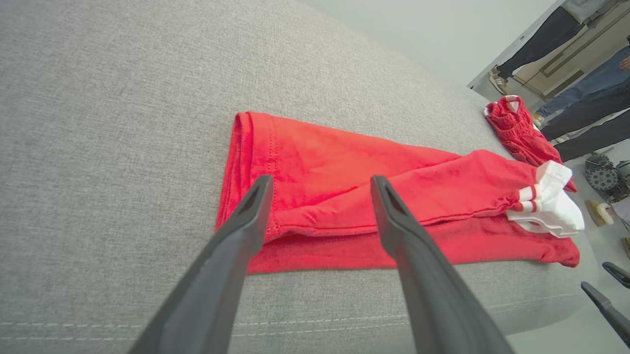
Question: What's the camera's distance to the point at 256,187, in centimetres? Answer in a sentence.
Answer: The scene depth at the point at 256,187 is 10 centimetres.

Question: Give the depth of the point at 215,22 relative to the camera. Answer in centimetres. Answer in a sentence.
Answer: The depth of the point at 215,22 is 22 centimetres.

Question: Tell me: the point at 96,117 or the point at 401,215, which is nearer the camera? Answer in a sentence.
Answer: Looking at the point at 96,117 and the point at 401,215, what sits nearer the lens is the point at 401,215.

